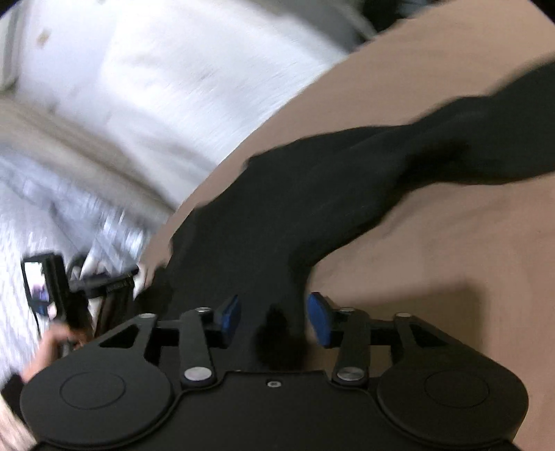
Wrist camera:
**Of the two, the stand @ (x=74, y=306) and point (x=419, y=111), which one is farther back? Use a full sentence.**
Of the stand @ (x=74, y=306) and point (x=419, y=111), the one sitting further away is the stand @ (x=74, y=306).

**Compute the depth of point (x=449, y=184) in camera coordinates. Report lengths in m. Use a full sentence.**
Measured from the camera, point (x=449, y=184) is 0.139 meters away.

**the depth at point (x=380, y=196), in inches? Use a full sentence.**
From where the picture was taken, point (x=380, y=196) is about 6.9 inches away.

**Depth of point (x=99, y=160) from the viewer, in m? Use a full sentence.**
From where the picture was taken, point (x=99, y=160) is about 1.135 meters away.

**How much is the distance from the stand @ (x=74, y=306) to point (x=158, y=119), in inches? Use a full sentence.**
The vector from the stand @ (x=74, y=306) to point (x=158, y=119) has a length of 25.4 inches.

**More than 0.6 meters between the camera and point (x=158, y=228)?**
yes

